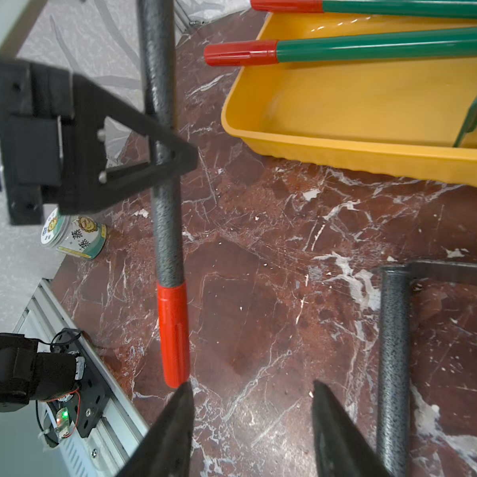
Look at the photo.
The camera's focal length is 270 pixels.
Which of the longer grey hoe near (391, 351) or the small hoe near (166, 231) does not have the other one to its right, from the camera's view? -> The longer grey hoe.
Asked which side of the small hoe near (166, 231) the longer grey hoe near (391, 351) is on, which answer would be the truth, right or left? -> Right.
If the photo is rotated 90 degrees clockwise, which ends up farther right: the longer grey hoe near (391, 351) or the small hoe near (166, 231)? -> The small hoe.
